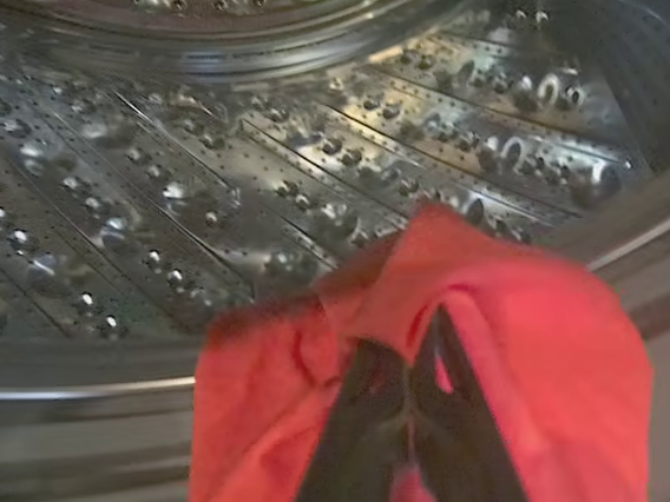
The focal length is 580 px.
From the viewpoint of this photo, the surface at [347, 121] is 0.382 metres away.
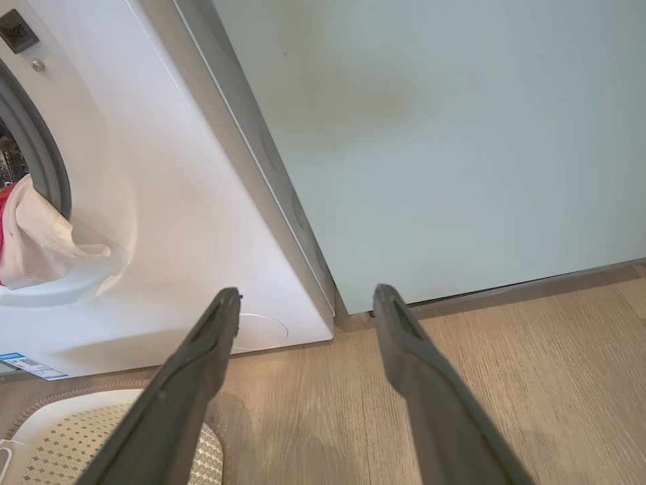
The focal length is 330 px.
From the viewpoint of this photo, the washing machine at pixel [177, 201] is 0.289 metres away.
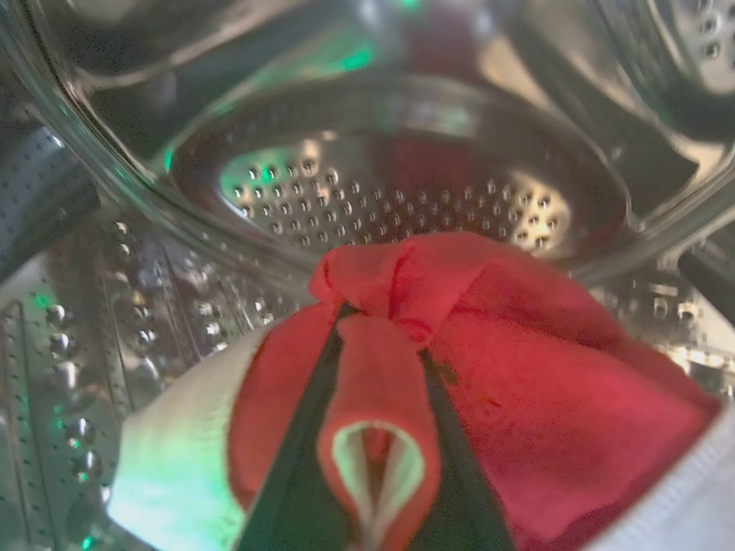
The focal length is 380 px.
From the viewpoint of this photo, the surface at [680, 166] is 0.235 metres away.
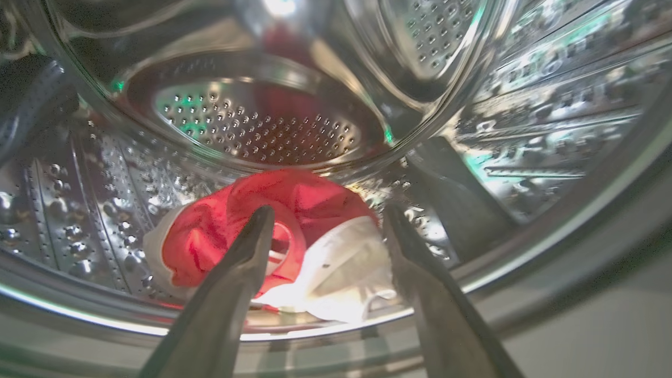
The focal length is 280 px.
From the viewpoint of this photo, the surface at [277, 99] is 0.366 metres away.
